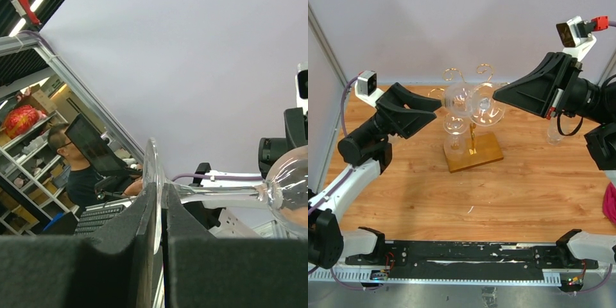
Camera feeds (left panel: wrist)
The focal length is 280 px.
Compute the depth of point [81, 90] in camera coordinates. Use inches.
Maybe 32.6 in.
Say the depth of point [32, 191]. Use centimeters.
429.4 cm or so.
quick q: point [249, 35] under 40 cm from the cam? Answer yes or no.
No
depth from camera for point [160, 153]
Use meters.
Approximately 0.901 m.
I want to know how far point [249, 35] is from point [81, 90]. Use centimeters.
Approximately 49.1 cm.
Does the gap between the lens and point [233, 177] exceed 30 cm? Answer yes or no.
Yes
